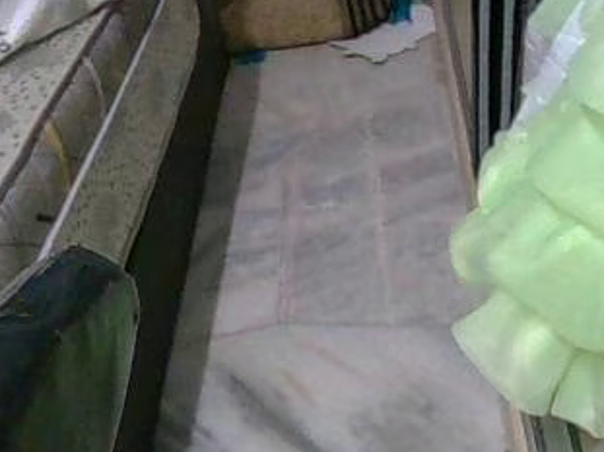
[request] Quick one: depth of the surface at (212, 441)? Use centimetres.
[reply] approx. 99.8 centimetres
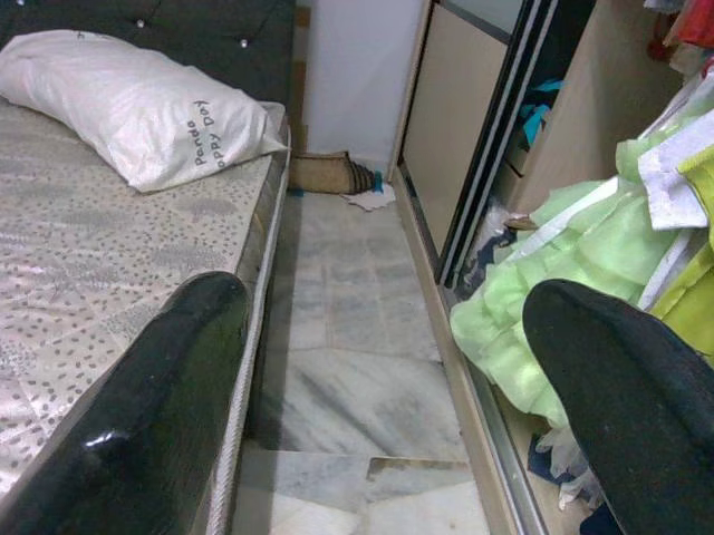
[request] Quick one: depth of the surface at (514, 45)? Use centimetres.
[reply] approx. 92.7 centimetres
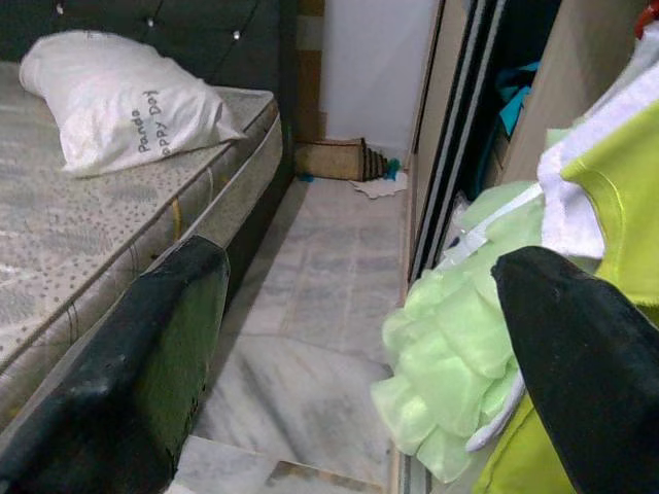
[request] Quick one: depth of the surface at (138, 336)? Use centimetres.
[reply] approx. 6.1 centimetres
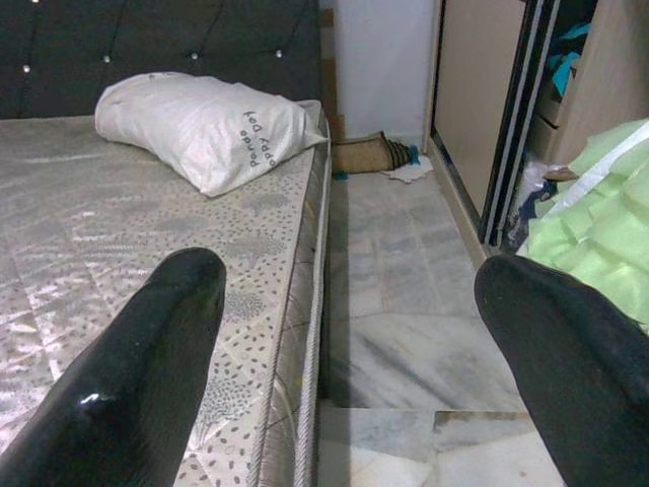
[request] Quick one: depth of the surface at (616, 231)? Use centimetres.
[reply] approx. 63.7 centimetres
